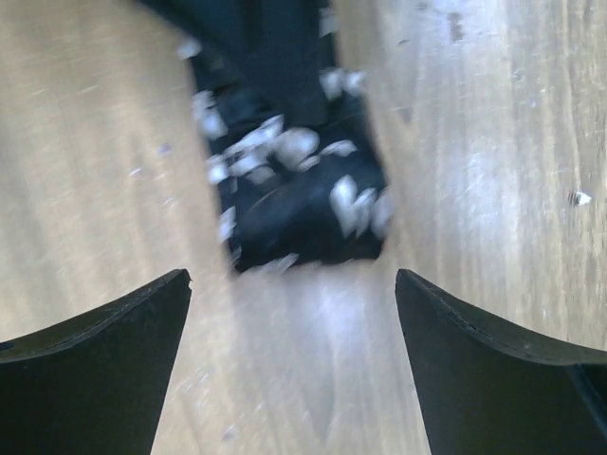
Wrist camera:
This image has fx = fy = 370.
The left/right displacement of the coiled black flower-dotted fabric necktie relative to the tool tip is 1.1 cm to the left.
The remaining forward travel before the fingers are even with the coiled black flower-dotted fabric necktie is 4.8 cm.
